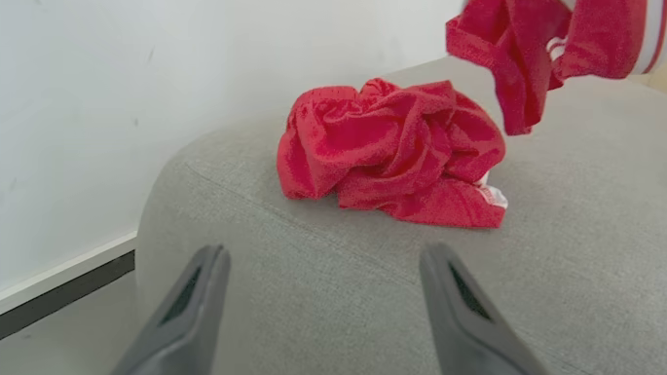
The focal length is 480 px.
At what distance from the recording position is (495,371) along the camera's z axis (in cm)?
7.2

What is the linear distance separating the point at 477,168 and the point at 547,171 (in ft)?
0.358

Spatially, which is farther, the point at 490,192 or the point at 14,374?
the point at 14,374

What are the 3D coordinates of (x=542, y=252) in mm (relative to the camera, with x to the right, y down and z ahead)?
(164, 52, 373)

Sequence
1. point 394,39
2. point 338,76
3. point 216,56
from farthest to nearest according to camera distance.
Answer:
point 394,39
point 338,76
point 216,56

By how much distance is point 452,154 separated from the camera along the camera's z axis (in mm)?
417

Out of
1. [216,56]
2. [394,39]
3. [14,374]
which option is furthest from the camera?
[394,39]

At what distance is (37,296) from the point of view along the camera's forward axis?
2.043ft

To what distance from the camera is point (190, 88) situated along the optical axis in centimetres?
74.3

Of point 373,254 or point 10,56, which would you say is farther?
point 10,56

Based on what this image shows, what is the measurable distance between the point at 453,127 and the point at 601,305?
0.182 meters

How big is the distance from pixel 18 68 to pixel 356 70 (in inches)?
30.48

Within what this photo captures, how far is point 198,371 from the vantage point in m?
0.084

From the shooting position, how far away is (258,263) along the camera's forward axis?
0.399 meters

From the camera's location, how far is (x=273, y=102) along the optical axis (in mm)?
934

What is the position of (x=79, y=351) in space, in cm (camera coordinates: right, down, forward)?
(-34.6, 22.3, 61.3)

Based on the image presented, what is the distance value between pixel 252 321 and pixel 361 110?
0.670 ft

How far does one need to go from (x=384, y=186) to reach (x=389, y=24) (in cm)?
92.9

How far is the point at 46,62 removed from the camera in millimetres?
538

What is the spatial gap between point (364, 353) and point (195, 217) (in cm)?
19.7

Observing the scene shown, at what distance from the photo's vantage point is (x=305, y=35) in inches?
36.85

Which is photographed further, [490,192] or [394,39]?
[394,39]

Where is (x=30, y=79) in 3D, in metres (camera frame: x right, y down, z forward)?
(-0.345, -0.124, 0.529)
